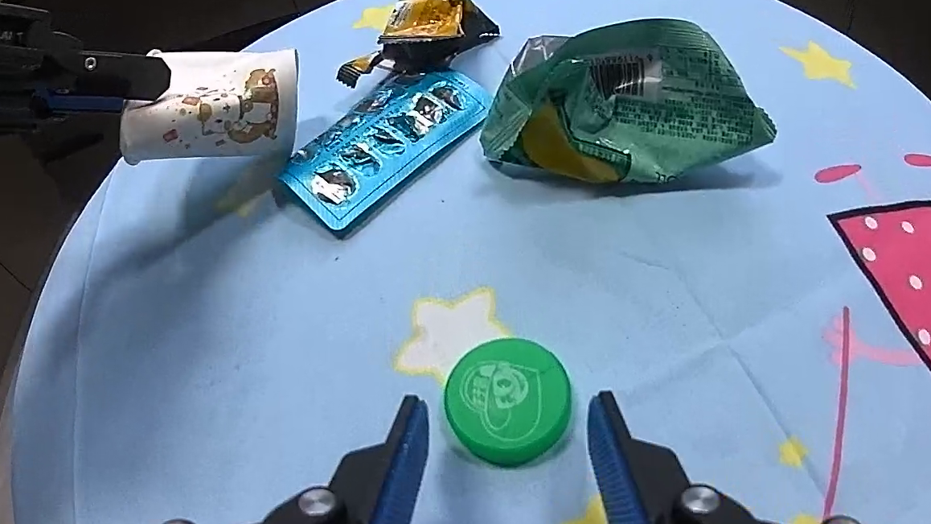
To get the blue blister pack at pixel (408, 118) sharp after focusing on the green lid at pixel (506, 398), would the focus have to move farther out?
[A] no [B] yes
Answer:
[B] yes
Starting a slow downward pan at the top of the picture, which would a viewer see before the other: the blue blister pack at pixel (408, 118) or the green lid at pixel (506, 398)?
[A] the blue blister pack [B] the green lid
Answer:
[A] the blue blister pack
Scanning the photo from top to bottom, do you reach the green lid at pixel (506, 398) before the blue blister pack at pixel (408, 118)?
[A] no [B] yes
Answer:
[A] no
